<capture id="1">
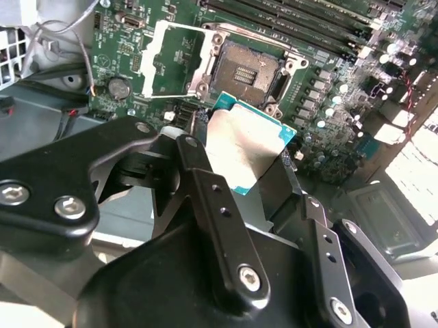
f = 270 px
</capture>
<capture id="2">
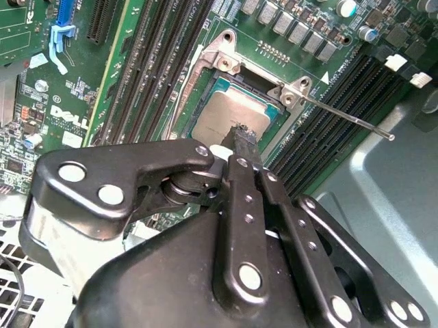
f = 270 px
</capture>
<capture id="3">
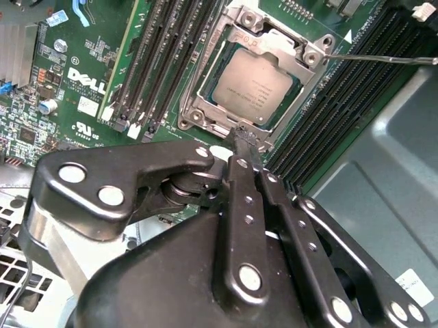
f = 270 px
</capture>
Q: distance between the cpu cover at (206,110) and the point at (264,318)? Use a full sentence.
Taking depth into account, the cpu cover at (206,110) and the point at (264,318) are 14.5 centimetres apart.

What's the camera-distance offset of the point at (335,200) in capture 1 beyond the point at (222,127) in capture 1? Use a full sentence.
Seen from the camera, the point at (335,200) in capture 1 lies further off than the point at (222,127) in capture 1 by about 15.1 centimetres.

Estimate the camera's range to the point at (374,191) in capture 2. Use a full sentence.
The camera depth at the point at (374,191) in capture 2 is 17.3 centimetres.

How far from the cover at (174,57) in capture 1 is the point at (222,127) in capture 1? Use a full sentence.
The 3D distance between the point at (222,127) in capture 1 and the cover at (174,57) in capture 1 comes to 14.3 centimetres.

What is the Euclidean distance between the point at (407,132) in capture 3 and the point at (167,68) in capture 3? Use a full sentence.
Measured in 3D, the distance from the point at (407,132) in capture 3 to the point at (167,68) in capture 3 is 16.0 centimetres.

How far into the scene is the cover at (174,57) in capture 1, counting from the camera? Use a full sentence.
The distance from the camera to the cover at (174,57) in capture 1 comes out to 25.2 centimetres.

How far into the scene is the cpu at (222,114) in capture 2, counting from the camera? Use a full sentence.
From the lens, the cpu at (222,114) in capture 2 is about 17.7 centimetres away.

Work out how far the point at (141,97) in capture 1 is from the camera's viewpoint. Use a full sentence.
The distance from the camera to the point at (141,97) in capture 1 comes out to 27.5 centimetres.

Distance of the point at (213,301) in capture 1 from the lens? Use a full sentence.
The camera is separated from the point at (213,301) in capture 1 by 6.1 centimetres.

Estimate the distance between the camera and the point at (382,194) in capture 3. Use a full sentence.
Measured from the camera, the point at (382,194) in capture 3 is 16.4 centimetres away.

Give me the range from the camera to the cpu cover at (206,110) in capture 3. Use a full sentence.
The z-distance from the camera to the cpu cover at (206,110) in capture 3 is 18.6 centimetres.

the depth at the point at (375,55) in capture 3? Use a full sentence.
By my estimate, the point at (375,55) in capture 3 is 17.1 centimetres from the camera.

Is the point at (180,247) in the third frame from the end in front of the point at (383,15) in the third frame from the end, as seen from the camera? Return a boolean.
true

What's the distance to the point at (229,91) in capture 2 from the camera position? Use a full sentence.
From the lens, the point at (229,91) in capture 2 is about 17.0 centimetres away.

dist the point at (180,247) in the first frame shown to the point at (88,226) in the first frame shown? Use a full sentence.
A straight line from the point at (180,247) in the first frame shown to the point at (88,226) in the first frame shown would be 2.3 centimetres long.

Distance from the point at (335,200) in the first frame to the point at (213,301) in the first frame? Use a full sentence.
The distance of the point at (213,301) in the first frame from the point at (335,200) in the first frame is about 26.5 centimetres.

